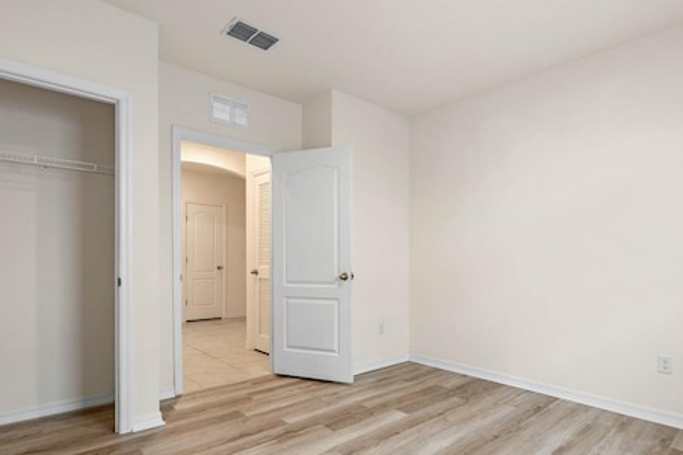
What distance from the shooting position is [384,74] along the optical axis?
141 inches

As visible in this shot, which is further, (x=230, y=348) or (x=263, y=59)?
(x=230, y=348)

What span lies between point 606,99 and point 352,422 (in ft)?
9.95

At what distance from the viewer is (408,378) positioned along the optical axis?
3.64 m

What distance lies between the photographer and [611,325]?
274 cm

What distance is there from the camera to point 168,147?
3548 millimetres

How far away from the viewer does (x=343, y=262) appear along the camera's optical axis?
362 cm

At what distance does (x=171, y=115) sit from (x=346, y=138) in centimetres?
153

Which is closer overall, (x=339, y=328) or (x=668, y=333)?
(x=668, y=333)

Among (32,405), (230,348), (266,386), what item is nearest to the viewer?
(32,405)

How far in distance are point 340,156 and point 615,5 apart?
7.46 ft

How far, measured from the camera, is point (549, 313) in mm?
3121

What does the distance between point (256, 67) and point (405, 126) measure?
1734mm

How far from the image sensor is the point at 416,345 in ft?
14.0

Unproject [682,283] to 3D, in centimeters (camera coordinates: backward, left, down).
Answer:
(-241, -230, 37)

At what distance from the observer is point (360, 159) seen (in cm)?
409

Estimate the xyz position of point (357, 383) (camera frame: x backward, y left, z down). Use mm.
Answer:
(-3562, -162, 1433)

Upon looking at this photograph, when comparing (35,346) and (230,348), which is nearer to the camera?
(35,346)

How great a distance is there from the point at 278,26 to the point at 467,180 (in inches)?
83.5

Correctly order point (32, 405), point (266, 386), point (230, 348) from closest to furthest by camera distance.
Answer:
1. point (32, 405)
2. point (266, 386)
3. point (230, 348)

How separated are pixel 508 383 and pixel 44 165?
13.2ft

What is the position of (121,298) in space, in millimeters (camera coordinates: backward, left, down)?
(-2703, 1381, 466)

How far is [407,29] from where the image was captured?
114 inches
